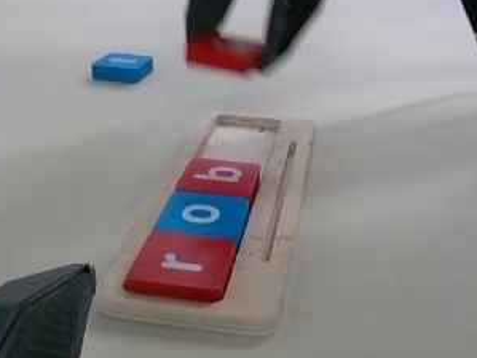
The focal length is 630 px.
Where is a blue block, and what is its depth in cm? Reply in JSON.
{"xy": [118, 67], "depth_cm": 36.3}
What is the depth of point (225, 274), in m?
0.196
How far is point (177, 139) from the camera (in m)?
0.300
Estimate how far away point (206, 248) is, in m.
0.207
